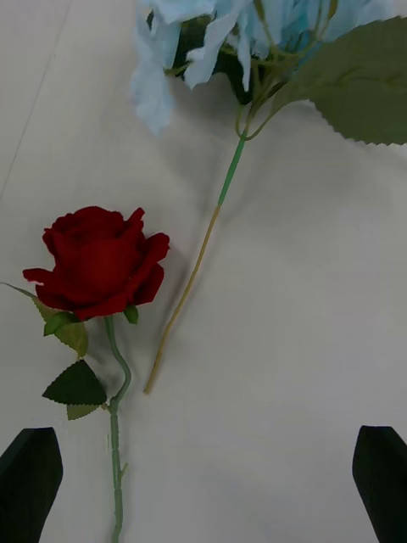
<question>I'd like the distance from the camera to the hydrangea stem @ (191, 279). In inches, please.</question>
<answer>9.7 in.</answer>
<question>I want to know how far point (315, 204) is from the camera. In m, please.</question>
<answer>0.226 m.</answer>
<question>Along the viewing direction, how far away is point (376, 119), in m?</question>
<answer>0.195 m.</answer>
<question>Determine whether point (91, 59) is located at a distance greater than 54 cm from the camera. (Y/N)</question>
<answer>N.</answer>
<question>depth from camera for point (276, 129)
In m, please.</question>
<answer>0.227 m.</answer>
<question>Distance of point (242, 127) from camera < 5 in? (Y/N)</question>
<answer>N.</answer>
